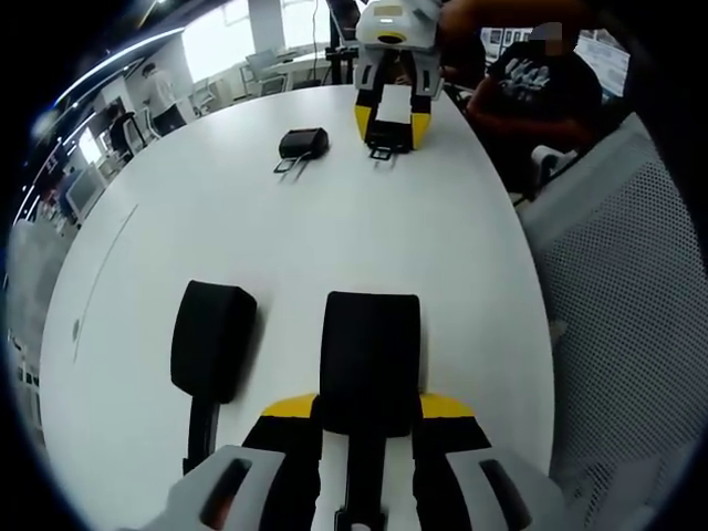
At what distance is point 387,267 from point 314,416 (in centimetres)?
11.0

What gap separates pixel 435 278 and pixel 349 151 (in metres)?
0.178

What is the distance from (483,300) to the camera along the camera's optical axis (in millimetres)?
151

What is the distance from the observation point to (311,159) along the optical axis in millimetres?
232

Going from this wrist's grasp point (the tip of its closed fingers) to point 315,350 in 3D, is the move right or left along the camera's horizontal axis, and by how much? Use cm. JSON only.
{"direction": "left", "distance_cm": 3.3}

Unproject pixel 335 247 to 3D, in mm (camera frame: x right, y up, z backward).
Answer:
(-21, 24, -173)

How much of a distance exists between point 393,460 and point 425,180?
23.1 centimetres

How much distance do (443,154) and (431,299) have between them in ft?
0.619

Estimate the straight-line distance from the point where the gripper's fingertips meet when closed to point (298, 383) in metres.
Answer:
0.044

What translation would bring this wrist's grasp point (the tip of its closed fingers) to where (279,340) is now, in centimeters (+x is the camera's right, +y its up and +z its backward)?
(-5.7, 2.0, -2.4)

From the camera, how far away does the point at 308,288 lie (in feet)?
0.515

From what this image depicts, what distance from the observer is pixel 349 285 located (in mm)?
158

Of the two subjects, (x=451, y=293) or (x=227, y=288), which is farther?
(x=451, y=293)

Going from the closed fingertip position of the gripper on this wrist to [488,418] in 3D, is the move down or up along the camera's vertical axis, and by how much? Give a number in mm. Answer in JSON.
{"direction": "down", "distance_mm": 28}

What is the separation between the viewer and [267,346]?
0.137m

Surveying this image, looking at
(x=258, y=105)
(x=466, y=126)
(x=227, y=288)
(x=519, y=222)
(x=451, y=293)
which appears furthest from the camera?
(x=258, y=105)

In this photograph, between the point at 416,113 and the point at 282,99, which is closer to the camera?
the point at 416,113

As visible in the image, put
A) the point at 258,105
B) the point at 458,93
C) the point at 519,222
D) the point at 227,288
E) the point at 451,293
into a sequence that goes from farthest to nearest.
the point at 458,93
the point at 258,105
the point at 519,222
the point at 451,293
the point at 227,288

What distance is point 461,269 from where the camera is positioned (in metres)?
0.163

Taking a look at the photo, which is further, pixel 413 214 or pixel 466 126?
pixel 466 126

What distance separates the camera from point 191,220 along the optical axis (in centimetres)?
19.6

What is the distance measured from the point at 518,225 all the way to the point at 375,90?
0.215 m

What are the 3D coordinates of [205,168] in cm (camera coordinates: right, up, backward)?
(-22.1, 15.6, -24.6)

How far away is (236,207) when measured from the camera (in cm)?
20.0

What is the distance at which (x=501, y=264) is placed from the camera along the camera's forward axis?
6.47 inches

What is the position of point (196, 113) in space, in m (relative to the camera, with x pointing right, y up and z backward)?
(-2.340, 2.335, -2.009)

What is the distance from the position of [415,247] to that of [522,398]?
0.137 m
